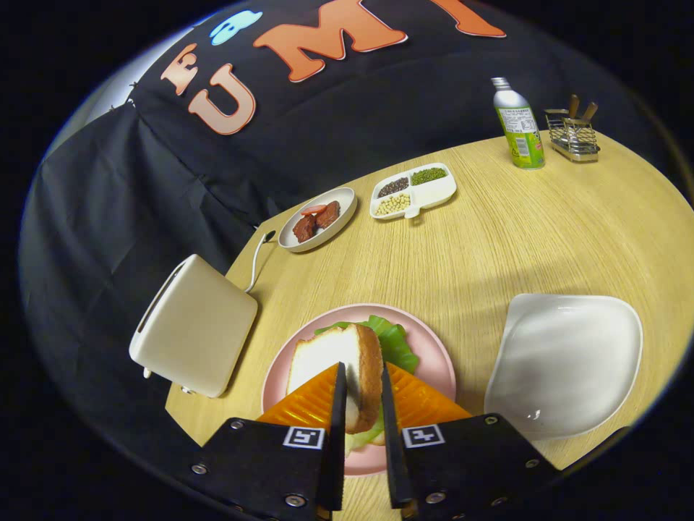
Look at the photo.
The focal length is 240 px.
distance camera pixel (450, 206) About 12.9 inches.
Depth estimate for the leafy greens at (395, 340), please. About 8.0 inches.
Is it the pink plate at (431, 347) or the toaster at (195, 325) that's closer to the camera? The pink plate.
What's the range from the camera to pixel (356, 124)? About 22.5 inches.
Distance between the green-labelled bottle at (519, 126) and the leafy greens at (395, 340) please About 14.5 inches.
Straight-line distance, the toaster at (195, 325) to the pink plate at (431, 347)? About 11.8 inches.
For this photo, is pixel (500, 416) or the green-labelled bottle at (519, 126) closer to the camera? Pixel (500, 416).
